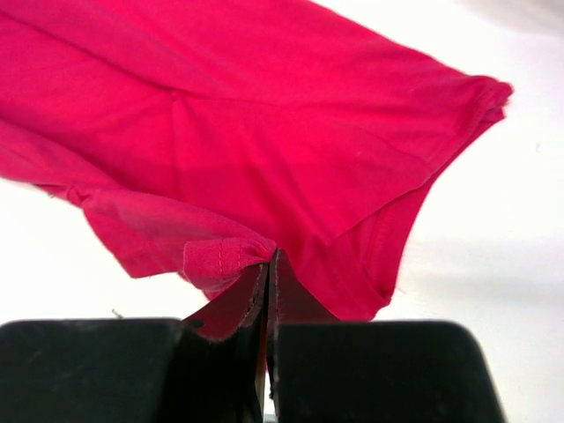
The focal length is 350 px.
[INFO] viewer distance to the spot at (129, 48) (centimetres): 27.1
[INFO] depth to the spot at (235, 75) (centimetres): 27.4
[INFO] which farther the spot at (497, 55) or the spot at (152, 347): spot at (497, 55)
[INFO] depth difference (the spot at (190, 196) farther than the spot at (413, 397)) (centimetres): 24.7
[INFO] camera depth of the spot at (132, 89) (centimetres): 27.7
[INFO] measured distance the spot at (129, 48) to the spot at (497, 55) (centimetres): 29.6
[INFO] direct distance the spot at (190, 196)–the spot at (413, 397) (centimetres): 26.2
